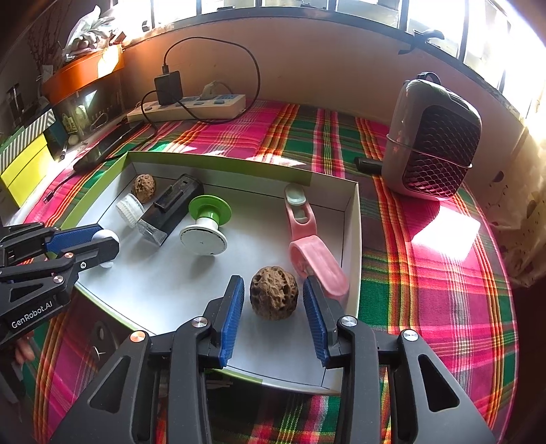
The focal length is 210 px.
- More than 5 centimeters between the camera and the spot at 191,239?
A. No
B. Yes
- B
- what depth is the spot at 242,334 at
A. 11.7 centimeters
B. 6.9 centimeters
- A
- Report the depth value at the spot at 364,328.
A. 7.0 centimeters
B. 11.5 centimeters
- A
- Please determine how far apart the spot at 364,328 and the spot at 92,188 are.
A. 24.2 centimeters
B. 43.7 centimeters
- A
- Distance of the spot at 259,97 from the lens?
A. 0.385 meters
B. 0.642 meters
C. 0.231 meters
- A
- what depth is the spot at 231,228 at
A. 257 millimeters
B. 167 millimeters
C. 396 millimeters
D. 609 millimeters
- B
